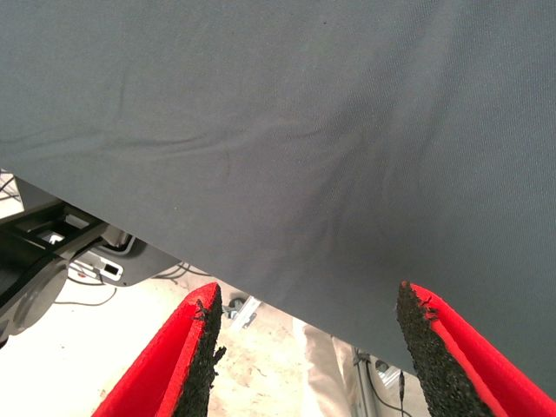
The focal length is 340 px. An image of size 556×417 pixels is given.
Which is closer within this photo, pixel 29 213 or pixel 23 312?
pixel 23 312

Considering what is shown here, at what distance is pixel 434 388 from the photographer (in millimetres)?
76

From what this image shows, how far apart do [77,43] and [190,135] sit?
0.268 ft

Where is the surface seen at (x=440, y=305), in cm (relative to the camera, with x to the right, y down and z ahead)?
(3.8, 2.1, 7.9)

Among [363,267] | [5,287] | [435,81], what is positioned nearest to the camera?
[435,81]

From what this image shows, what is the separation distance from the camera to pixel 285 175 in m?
0.23

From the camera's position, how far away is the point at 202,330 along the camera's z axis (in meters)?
0.07

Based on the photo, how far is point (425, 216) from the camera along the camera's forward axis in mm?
235

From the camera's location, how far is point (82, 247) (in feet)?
2.10

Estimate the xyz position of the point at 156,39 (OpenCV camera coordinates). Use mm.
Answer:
(-72, -102, 192)

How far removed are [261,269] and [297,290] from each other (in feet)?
0.11

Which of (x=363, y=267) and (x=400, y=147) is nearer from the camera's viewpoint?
(x=400, y=147)

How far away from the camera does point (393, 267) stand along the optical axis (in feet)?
0.83

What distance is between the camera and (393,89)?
0.20 m

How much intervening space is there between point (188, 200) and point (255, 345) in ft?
4.67

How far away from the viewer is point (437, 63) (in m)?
0.19

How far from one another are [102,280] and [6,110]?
881 mm

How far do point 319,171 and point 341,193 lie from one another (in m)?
0.02

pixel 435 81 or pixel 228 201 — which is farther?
pixel 228 201

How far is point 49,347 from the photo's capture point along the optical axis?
61.85 inches

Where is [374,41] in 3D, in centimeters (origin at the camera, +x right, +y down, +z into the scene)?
(5.3, -9.8, 18.8)

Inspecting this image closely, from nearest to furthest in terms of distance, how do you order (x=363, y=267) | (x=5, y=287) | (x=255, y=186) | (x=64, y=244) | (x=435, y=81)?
(x=435, y=81) < (x=255, y=186) < (x=363, y=267) < (x=5, y=287) < (x=64, y=244)

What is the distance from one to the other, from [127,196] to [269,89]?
0.413 feet
